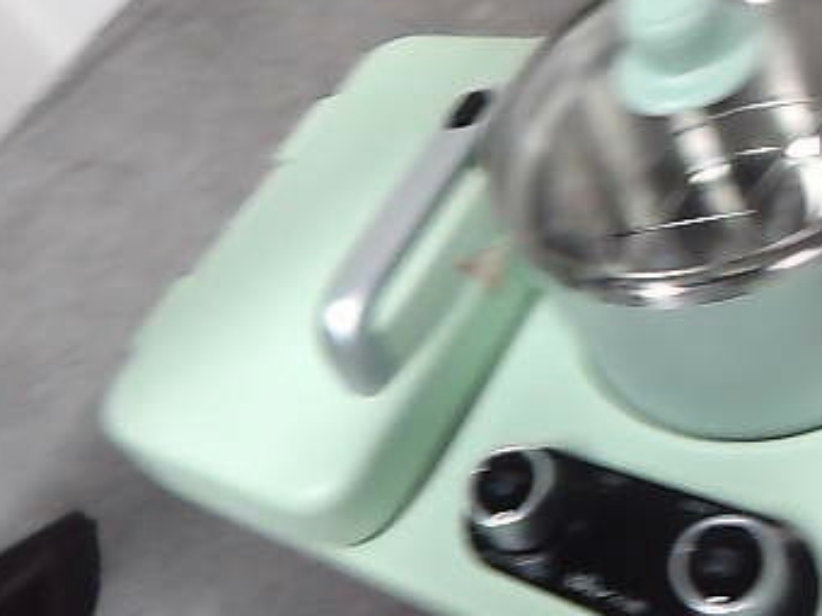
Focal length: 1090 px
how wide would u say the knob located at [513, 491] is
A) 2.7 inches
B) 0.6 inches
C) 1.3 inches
C) 1.3 inches
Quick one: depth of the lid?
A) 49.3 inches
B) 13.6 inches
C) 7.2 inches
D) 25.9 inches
B) 13.6 inches
